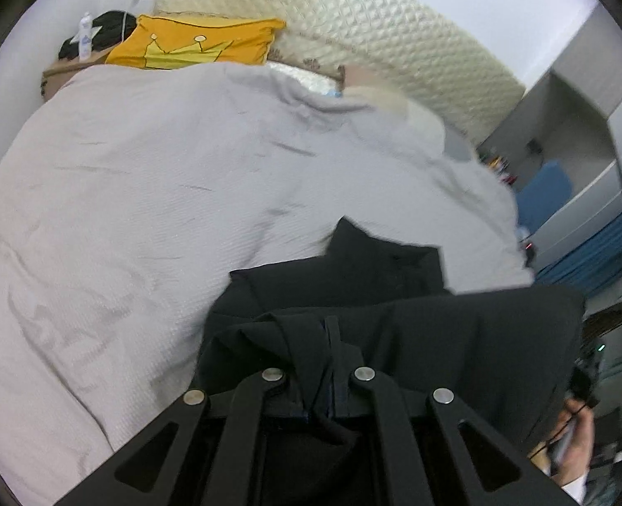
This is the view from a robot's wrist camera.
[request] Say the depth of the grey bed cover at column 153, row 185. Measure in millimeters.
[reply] Somewhere near 317 mm.
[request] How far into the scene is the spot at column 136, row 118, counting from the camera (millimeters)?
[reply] Its depth is about 343 mm.
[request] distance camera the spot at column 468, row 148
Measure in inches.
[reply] Estimated at 30.7 in.
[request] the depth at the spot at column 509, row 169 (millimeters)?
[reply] Its depth is about 1131 mm.
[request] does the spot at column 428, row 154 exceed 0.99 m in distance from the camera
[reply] no
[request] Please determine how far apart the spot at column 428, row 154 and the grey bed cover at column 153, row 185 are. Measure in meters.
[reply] It comes to 0.643 m.
